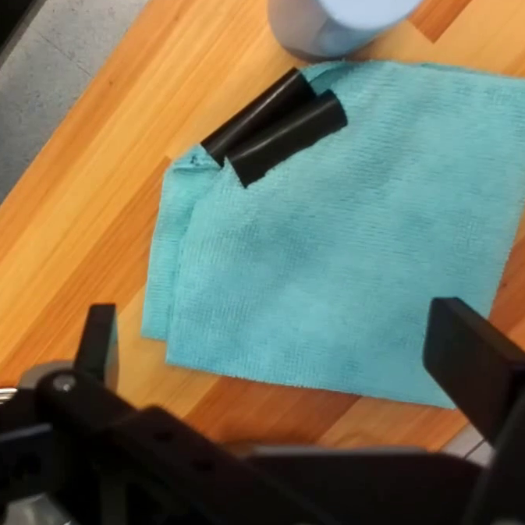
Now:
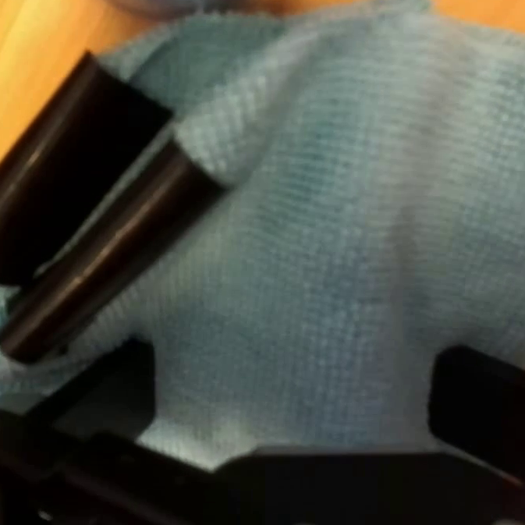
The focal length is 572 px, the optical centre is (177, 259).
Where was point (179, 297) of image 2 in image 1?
[308, 193]
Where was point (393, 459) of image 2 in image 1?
on the gripper
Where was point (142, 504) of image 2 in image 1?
on the gripper
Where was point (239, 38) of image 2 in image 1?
[354, 73]
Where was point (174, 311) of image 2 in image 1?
[304, 201]
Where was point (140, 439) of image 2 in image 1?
on the gripper
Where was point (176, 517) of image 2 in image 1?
on the gripper
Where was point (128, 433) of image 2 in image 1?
on the gripper
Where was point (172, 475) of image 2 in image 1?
on the gripper
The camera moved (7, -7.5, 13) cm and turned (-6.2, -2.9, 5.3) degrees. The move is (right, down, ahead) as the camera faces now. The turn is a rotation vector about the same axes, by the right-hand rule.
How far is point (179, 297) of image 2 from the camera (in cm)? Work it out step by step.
Same point in image 1: (308, 193)
Lens distortion: small
Corrected for the turn = (308, 193) rotated by (6.2, 2.9, -5.3) degrees = (332, 114)
Shift in y = 114 - 297 = -183 px
Pixels from centre = 114 - 259 = -145 px
Depth = (focal length * move down - pixels from centre * move ahead) / shift = (572 * (-7.5) - (-145) * 13) / (-183) = (-4290 - (-1885)) / (-183) = -2405 / (-183) = 13.1 cm
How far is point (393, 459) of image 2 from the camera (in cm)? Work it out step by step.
Same point in image 1: it moves with the camera, so can't triangulate
Depth by eye ≈ 9.5 cm
